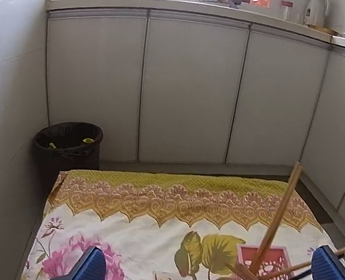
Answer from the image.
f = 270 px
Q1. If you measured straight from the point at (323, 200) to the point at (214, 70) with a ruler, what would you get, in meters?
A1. About 0.774 m

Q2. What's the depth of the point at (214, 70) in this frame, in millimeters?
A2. About 1083 mm

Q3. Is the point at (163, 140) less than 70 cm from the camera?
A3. No

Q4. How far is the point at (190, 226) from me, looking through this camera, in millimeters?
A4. About 530 mm

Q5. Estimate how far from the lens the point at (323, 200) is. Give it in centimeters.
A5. About 111.0 cm

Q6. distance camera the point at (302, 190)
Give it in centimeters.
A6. About 125.4 cm

